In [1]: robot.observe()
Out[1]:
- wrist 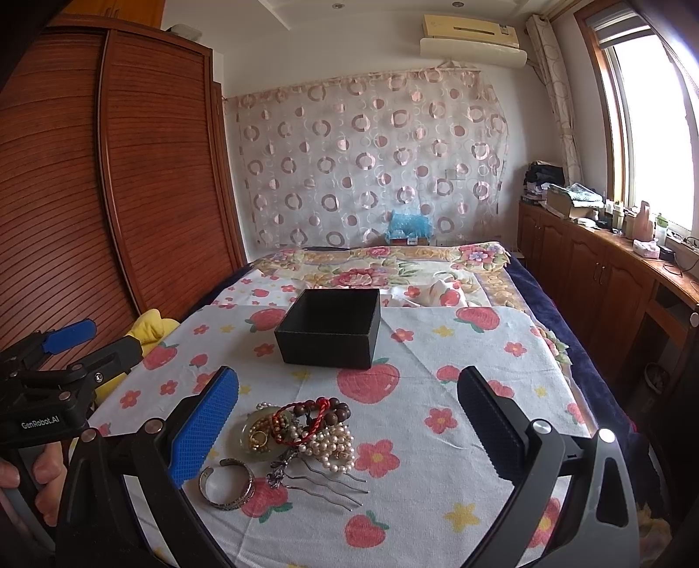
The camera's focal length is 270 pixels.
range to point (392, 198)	2.1 m
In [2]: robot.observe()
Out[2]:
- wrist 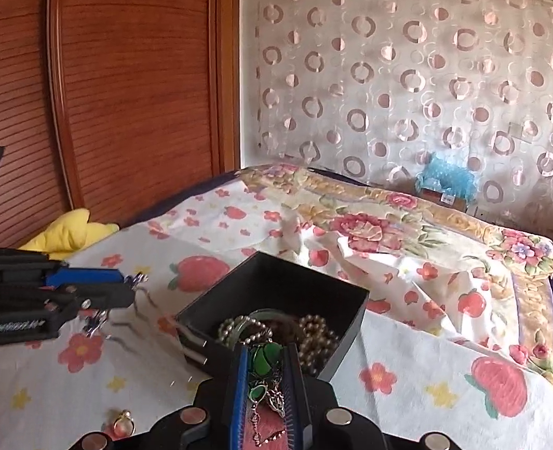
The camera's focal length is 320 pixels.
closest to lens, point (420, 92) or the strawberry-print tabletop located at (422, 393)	The strawberry-print tabletop located at (422, 393)
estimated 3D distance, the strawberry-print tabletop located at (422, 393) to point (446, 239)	1.0 m
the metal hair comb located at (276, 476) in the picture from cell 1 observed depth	0.2 m
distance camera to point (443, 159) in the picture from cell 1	1.8 m
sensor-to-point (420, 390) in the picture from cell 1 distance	0.3 m
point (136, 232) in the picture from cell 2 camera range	0.5 m
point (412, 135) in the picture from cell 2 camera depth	1.9 m
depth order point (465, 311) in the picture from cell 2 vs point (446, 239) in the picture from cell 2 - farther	Point (446, 239) in the picture from cell 2
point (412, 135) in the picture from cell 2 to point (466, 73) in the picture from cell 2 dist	0.6 m
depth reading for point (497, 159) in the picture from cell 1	1.7 m
